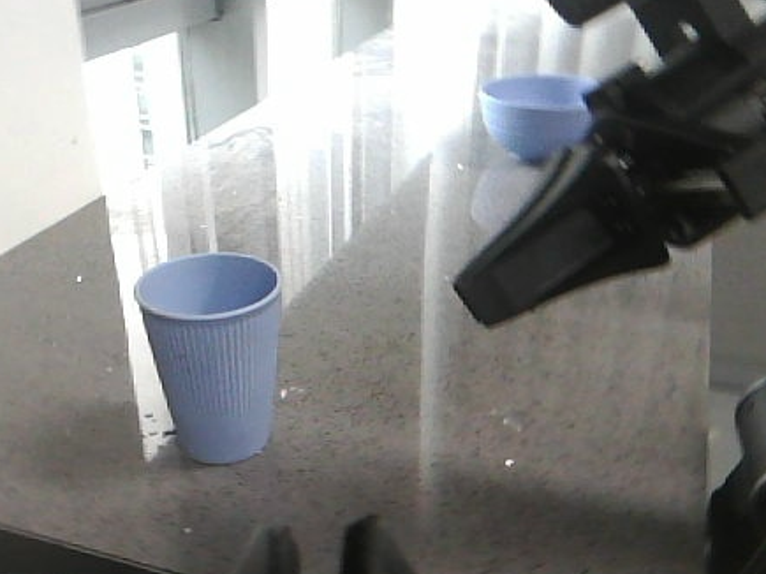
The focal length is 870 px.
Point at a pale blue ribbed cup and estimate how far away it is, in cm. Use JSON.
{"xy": [212, 384], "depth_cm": 48.3}
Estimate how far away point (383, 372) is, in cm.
60.0
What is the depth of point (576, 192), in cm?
35.9
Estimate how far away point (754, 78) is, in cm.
32.7
